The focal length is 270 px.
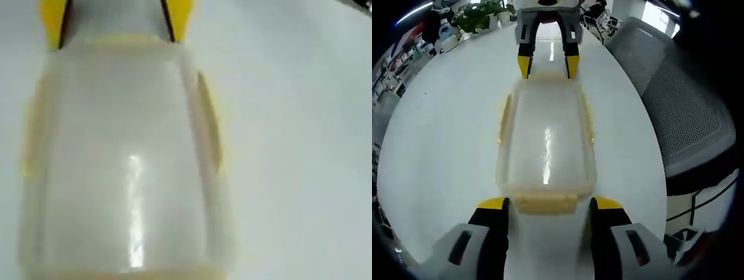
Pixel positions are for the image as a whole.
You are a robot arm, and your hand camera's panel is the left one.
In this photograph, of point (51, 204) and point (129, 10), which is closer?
point (51, 204)

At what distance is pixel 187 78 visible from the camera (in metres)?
0.20

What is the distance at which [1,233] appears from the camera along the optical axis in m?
0.11

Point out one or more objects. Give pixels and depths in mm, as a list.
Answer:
- container [127,176]: 148 mm

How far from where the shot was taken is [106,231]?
0.422ft

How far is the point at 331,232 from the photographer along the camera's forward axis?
0.16m

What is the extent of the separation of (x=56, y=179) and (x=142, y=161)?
5.1 centimetres

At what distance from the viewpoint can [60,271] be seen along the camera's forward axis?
0.11 metres

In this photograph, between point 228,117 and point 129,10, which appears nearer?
point 228,117

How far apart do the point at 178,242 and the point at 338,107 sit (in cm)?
20.1

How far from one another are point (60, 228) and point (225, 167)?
10.3 cm

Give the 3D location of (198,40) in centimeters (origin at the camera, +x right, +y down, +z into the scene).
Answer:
(1.5, -9.1, 23.6)

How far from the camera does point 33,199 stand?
0.421 ft

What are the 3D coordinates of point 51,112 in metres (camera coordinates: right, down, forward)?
(-0.088, -0.020, 0.162)

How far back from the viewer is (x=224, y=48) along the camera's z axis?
0.24 metres

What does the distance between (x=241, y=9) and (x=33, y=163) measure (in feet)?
0.92

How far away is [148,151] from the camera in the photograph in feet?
0.52

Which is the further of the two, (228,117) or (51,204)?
(228,117)
